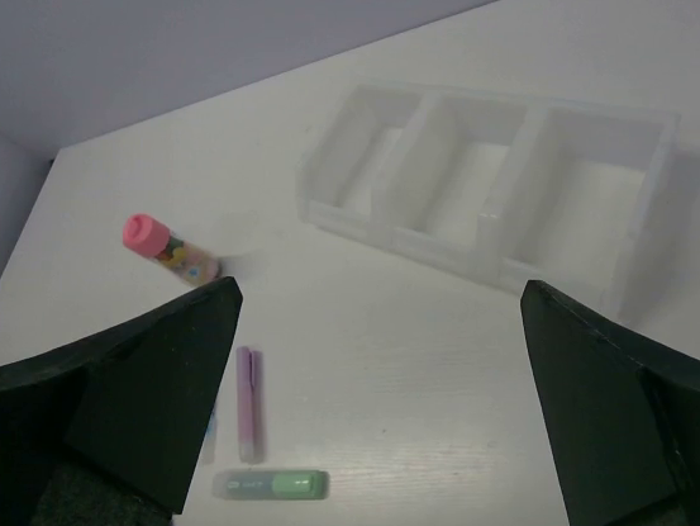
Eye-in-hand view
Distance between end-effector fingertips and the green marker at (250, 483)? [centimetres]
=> 42
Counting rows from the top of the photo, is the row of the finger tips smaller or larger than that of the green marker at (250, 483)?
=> smaller
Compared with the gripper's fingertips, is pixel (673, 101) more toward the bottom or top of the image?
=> top
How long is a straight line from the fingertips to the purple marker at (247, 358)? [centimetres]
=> 45
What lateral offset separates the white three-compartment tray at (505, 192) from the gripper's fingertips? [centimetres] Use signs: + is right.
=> 10
